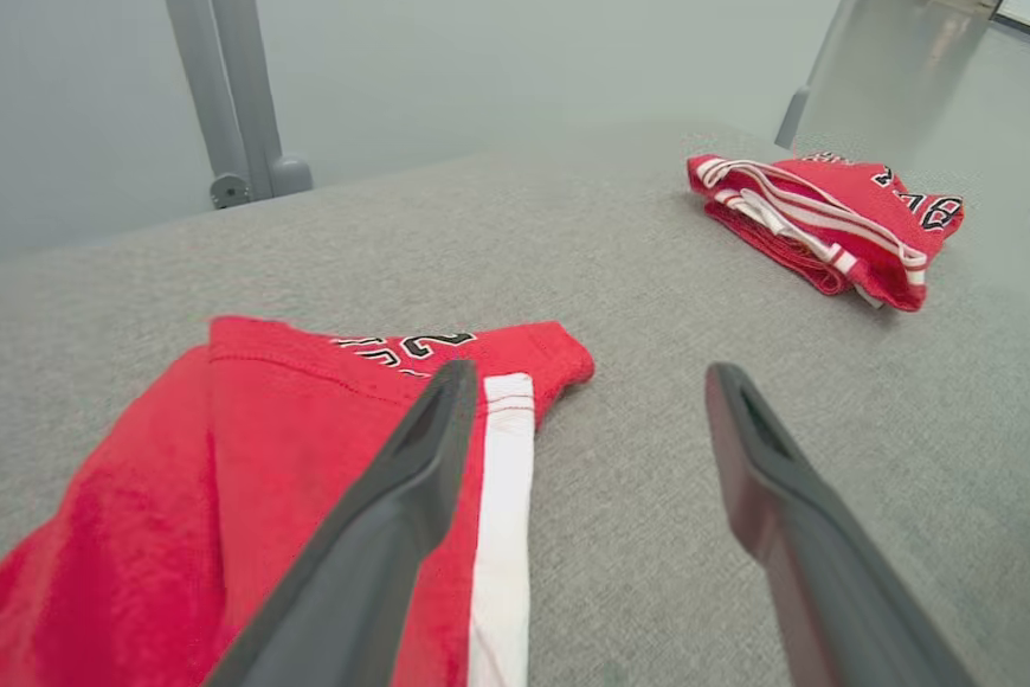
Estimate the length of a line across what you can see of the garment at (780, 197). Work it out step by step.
Physical span ≈ 17.0 cm
Endpoints: (690, 158), (929, 262)
Apparent span = √((929 - 690)² + (262 - 158)²) = 261 px
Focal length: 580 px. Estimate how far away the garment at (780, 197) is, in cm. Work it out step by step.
Depth = focal length · physical span / apparent span = 580 · 17.0 / 261 = 37.8 cm
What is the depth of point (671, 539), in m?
0.228
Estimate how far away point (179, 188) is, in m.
0.574
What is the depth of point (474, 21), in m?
0.661
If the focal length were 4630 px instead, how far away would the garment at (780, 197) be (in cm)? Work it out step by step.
Depth = focal length · physical span / apparent span = 4630 · 17.0 / 261 = 301.6 cm
